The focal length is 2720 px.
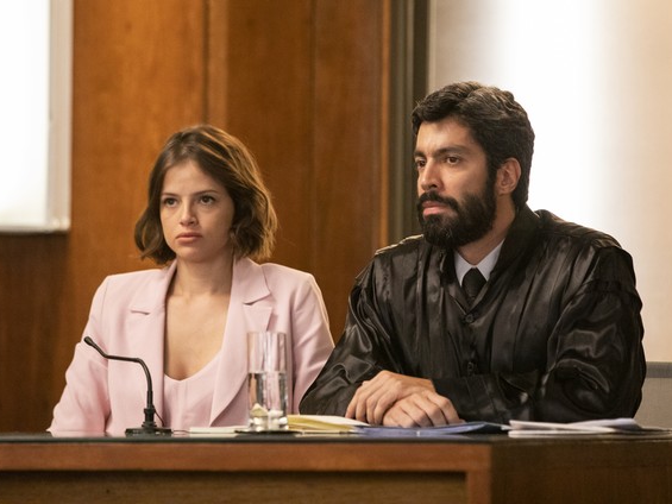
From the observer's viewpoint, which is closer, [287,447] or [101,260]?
[287,447]

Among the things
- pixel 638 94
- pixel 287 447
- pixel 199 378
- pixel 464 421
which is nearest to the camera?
pixel 287 447

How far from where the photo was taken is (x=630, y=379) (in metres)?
5.68

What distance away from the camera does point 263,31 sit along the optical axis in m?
9.70

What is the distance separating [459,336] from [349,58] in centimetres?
365

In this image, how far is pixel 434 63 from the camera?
31.4ft

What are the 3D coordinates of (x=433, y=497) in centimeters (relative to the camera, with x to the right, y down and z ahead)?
(14, 36, 400)

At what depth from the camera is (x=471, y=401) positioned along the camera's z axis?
546cm

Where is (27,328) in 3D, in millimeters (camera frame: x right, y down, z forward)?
(-1109, 276, 9790)

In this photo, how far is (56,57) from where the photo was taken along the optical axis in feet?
32.2

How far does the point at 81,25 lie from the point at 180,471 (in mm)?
5816

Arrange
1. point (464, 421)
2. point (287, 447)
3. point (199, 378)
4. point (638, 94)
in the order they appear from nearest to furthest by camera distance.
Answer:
1. point (287, 447)
2. point (464, 421)
3. point (199, 378)
4. point (638, 94)

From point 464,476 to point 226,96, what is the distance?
5.74 meters

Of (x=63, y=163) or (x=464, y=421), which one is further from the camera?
(x=63, y=163)

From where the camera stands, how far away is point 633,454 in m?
4.55

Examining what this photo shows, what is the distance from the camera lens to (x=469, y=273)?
247 inches

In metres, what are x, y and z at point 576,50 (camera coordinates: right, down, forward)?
(0.82, -0.69, 9.27)

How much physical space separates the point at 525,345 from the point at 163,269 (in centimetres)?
197

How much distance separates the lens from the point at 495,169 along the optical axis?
6.42 m

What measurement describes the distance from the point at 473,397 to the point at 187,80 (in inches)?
173

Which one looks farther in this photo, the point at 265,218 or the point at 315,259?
the point at 315,259

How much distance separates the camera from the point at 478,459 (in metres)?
3.89

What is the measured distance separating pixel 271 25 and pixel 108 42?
60 centimetres
